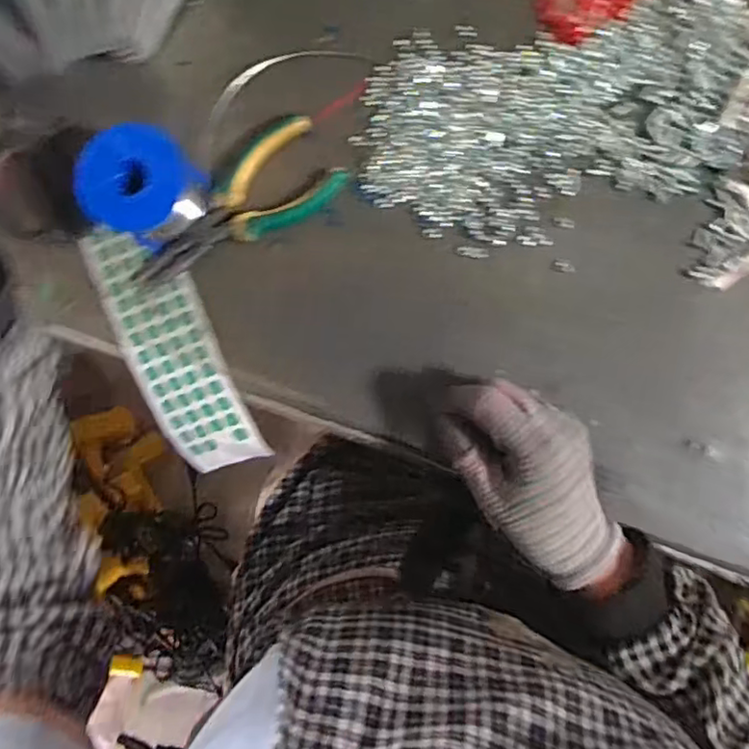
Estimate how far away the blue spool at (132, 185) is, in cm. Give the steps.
Edge pixels: (72, 185), (209, 185)
True size ≈ 8.8 cm
Apparent size = 209 - 72 = 137 px
Focal length ≈ 630 px
Distance from the camera = focal length · true size / apparent size = 630 · 8.8 / 137 = 40.5 cm
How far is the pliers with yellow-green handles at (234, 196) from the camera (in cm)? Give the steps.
Edge pixels: (149, 286), (328, 169)
True size ≈ 14.4 cm
Apparent size = √((328 - 149)² + (286 - 169)²) = 214 px
Distance from the camera = focal length · true size / apparent size = 630 · 14.4 / 214 = 42.4 cm
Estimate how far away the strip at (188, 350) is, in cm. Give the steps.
Edge pixels: (108, 229), (218, 469)
True size ≈ 18.7 cm
Apparent size = √((218 - 108)² + (469 - 229)²) = 264 px
Distance from the camera = focal length · true size / apparent size = 630 · 18.7 / 264 = 44.6 cm
